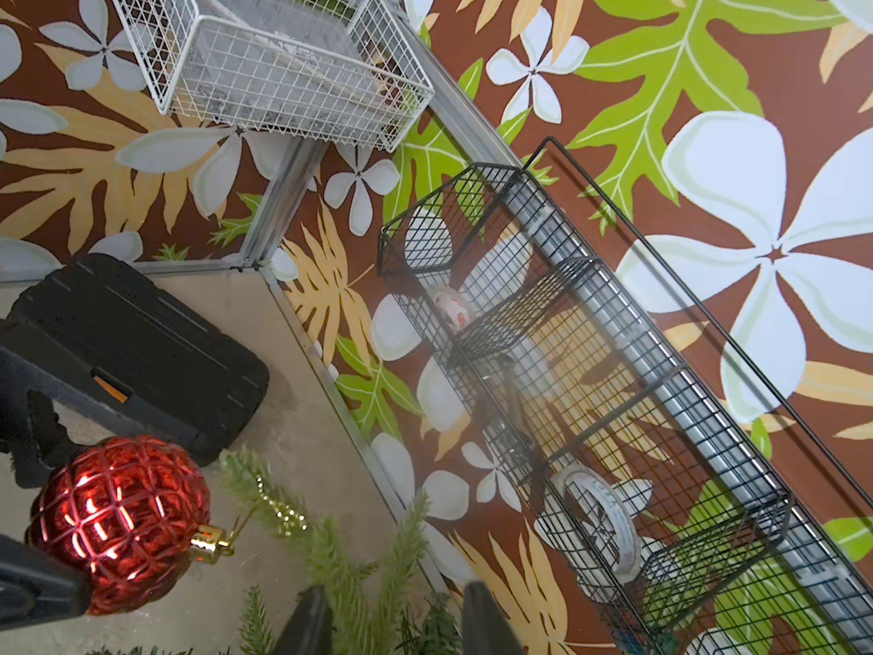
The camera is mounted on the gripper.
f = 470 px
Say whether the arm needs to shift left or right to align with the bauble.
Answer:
The side of the gripper that the bauble is on is the left.
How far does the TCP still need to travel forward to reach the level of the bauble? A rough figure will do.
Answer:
For the fingertips to be even with the bauble, the arm must advance 42 mm.
